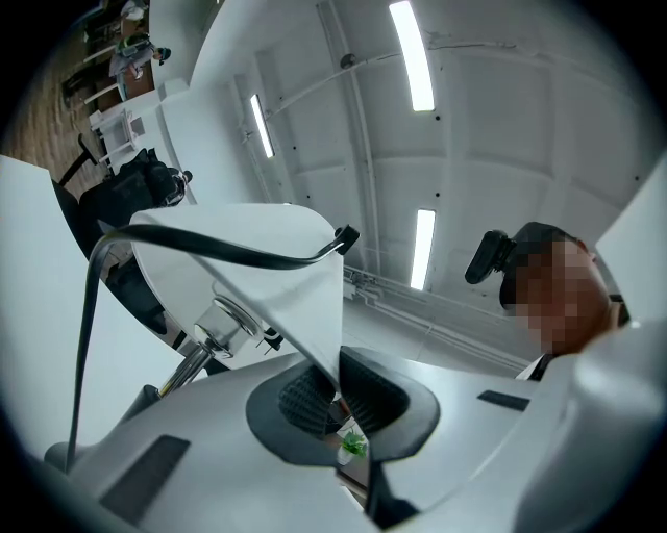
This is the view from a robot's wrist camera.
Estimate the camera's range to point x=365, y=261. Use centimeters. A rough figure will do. Its depth is about 323 centimeters.
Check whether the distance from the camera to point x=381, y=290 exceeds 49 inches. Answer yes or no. yes
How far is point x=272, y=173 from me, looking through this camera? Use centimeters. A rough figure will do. That's 326 centimeters.
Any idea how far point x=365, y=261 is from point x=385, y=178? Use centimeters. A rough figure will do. My estimate is 164 centimeters.
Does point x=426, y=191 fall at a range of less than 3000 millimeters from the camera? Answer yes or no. yes
